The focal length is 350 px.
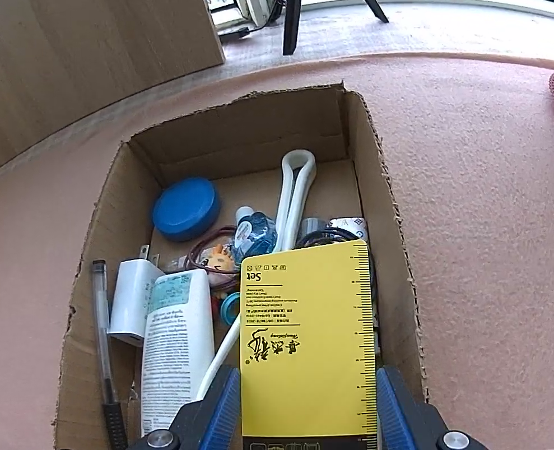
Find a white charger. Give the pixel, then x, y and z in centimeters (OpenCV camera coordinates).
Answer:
(132,301), at (-8.6, 4.2, 18.9)

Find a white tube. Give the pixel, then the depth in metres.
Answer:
[176, 337], 0.170 metres

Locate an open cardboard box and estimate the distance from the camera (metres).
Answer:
(387, 231), 0.160 metres

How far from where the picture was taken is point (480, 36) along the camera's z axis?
34.7 cm

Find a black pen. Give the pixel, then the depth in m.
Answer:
[103,354], 0.174 m

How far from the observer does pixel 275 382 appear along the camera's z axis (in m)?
0.109

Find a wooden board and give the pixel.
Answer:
(53, 24)

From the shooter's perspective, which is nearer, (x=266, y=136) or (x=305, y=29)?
(x=266, y=136)

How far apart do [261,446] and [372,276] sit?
0.360ft

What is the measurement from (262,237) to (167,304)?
0.213ft

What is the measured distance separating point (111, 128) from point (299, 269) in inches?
14.13

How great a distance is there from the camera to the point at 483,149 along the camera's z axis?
23.6 centimetres

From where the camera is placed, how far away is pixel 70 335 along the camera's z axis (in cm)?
16.1

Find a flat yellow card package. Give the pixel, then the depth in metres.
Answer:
(308, 360), 0.111 metres

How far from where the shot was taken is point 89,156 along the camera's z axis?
1.185 feet

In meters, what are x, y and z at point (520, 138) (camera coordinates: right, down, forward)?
(0.203, -0.084, 0.237)

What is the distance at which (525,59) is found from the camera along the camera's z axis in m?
0.302

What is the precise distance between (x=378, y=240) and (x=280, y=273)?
0.074m

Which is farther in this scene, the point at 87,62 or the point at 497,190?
the point at 87,62

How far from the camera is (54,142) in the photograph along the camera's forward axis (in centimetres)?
42.5

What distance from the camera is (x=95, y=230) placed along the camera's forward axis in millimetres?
196

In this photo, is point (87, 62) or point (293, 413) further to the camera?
point (87, 62)

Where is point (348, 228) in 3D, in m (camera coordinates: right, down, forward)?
(0.042, 0.002, 0.203)
